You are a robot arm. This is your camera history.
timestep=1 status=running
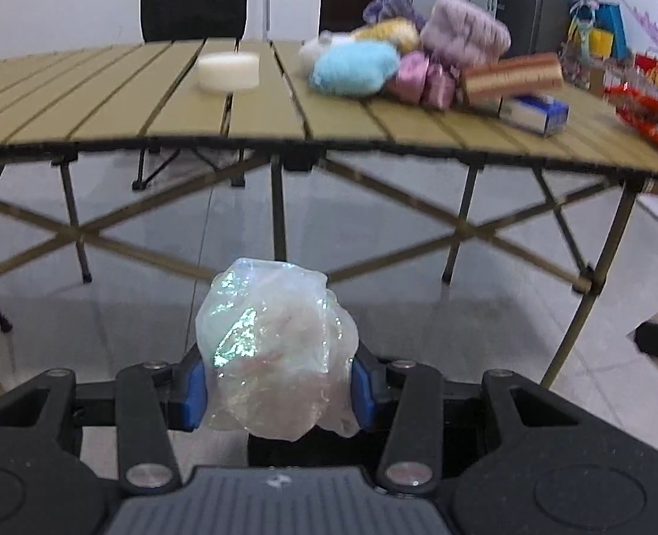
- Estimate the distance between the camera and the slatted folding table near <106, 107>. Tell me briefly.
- It's roughly 33.0 cm from the lens.
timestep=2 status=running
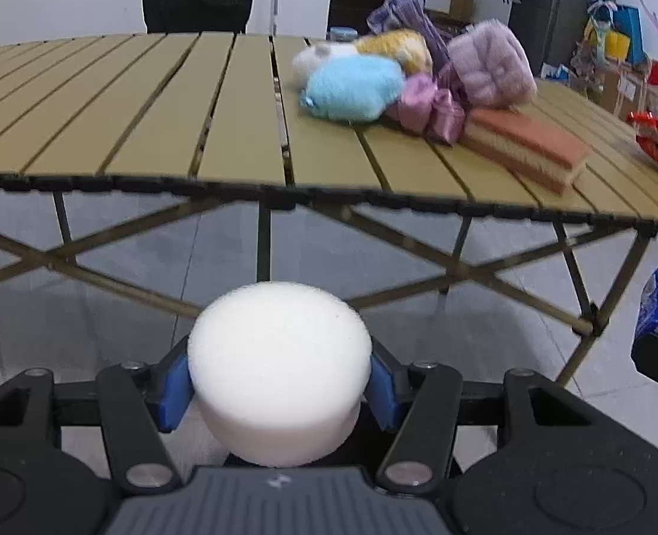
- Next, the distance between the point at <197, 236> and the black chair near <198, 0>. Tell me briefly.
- Straight line: 77.8 cm.
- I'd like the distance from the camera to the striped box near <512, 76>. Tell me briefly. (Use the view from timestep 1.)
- Around 36.0 cm.
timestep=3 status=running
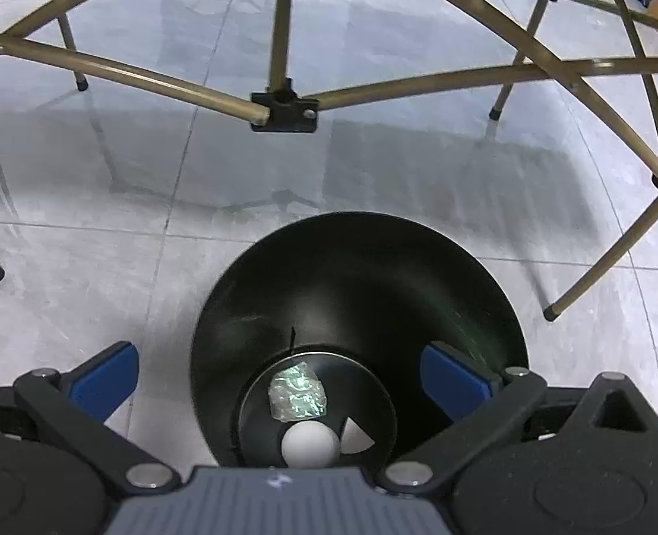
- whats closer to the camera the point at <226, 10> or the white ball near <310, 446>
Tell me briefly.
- The white ball near <310, 446>, by the look of it.
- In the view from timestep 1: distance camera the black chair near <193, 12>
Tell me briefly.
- The depth is 122.2 cm.
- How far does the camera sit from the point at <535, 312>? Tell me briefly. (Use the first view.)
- 95.0 cm or so.
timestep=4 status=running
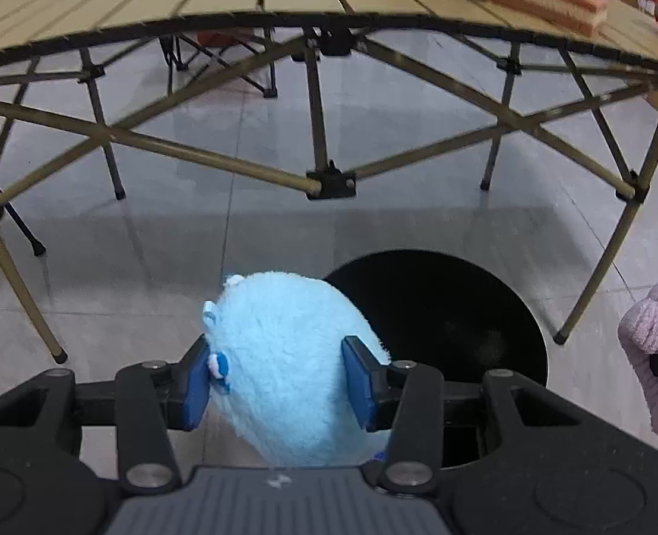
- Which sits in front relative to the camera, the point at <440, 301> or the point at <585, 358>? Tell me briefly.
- I'd say the point at <440, 301>.
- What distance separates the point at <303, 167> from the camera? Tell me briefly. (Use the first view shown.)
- About 36.1 cm from the camera.
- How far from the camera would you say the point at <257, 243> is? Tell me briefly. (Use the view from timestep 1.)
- That's 106.8 cm.
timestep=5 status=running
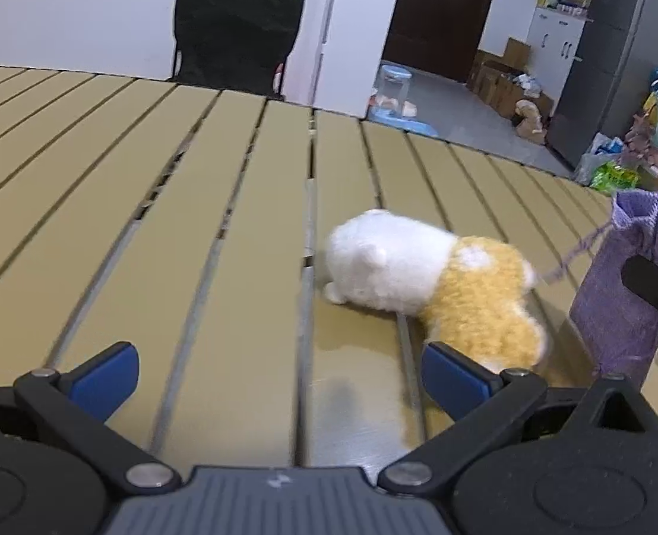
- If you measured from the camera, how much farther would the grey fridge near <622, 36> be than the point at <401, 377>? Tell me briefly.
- Something like 166.0 cm.
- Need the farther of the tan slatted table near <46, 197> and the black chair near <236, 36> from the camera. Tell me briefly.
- The black chair, I'd say.
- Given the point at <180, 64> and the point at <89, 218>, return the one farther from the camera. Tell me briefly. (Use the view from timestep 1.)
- The point at <89, 218> is further away.
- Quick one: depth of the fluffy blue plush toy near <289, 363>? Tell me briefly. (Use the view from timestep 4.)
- It's about 13.3 cm away.
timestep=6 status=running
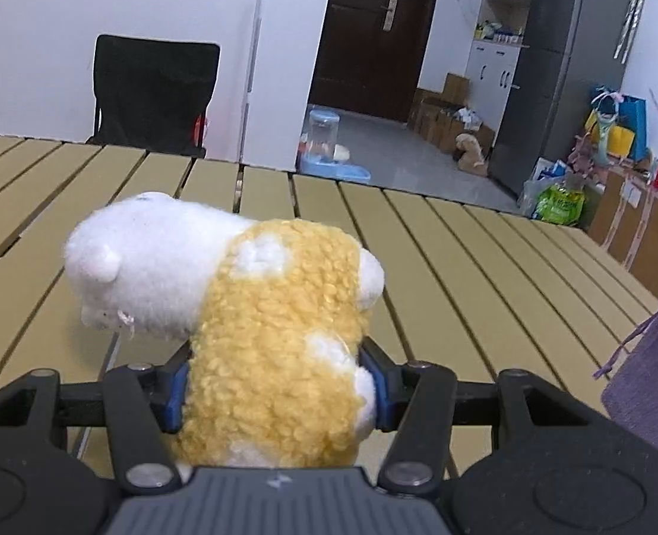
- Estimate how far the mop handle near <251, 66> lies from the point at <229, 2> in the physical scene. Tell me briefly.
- Approximately 26.2 cm.
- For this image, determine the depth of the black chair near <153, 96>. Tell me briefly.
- I'd estimate 108.0 cm.
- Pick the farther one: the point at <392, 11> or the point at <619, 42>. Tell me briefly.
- I think the point at <392, 11>.
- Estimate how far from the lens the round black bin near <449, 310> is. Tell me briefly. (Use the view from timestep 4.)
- Depth: 44.8 cm.
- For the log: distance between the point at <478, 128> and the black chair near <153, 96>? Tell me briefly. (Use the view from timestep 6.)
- Around 285.1 cm.
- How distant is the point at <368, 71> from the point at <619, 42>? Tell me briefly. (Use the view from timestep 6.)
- They're about 224.0 cm apart.
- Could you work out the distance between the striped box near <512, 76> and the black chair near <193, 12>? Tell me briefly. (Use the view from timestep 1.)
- The distance is about 123.8 cm.
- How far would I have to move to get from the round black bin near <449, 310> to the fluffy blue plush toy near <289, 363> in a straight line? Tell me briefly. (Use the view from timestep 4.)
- My estimate is 34.3 cm.
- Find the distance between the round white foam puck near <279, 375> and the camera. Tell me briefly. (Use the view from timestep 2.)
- Its depth is about 10.7 cm.
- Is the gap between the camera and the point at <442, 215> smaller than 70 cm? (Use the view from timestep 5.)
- Yep
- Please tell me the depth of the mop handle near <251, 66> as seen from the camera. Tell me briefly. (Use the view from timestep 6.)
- Estimated at 150.4 cm.
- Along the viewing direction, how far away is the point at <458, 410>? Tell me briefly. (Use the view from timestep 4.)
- The camera is 10.1 cm from the point at <458, 410>.
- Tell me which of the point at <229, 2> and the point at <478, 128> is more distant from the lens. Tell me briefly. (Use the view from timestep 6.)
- The farther one is the point at <478, 128>.
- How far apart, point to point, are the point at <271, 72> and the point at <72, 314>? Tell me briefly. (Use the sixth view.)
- About 150.4 cm apart.
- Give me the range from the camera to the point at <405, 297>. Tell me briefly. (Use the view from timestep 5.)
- 23.5 cm.
